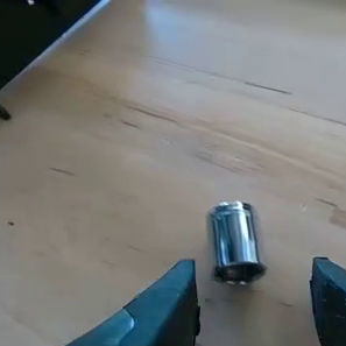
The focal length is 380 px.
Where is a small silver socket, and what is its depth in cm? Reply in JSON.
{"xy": [234, 241], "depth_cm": 11.4}
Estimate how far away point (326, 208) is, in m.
0.13
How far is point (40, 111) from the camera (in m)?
0.17
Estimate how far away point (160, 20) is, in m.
0.20
